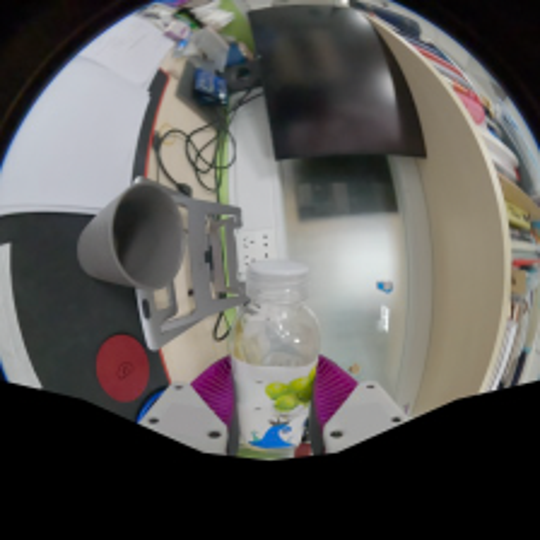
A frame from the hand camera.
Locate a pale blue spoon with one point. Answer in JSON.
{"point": null}
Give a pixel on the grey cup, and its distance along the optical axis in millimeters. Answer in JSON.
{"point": [131, 235], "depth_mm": 189}
